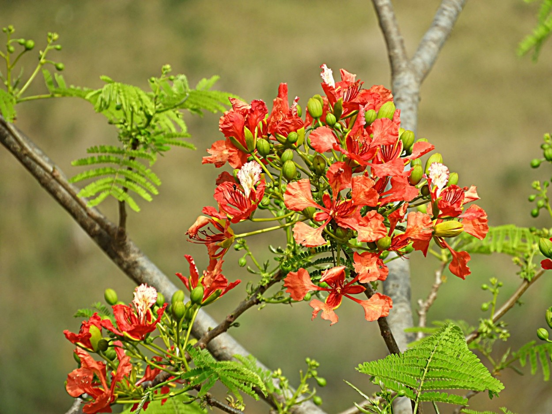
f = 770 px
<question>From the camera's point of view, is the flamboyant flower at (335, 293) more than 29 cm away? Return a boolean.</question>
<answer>true</answer>
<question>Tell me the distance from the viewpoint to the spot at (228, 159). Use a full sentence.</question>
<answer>Seen from the camera, the spot at (228, 159) lies at a depth of 74.7 cm.</answer>
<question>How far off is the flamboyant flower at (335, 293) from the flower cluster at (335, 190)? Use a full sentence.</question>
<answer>As the crow flies, the flower cluster at (335, 190) to the flamboyant flower at (335, 293) is 9.5 cm.</answer>
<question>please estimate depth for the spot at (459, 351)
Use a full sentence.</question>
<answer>From where the picture was taken, the spot at (459, 351) is about 68.9 cm away.</answer>
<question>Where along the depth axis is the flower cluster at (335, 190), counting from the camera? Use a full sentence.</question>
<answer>The image puts the flower cluster at (335, 190) at a depth of 67.8 cm.</answer>
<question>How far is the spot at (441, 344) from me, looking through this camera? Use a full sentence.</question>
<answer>The camera sees the spot at (441, 344) at a depth of 70.0 cm.</answer>
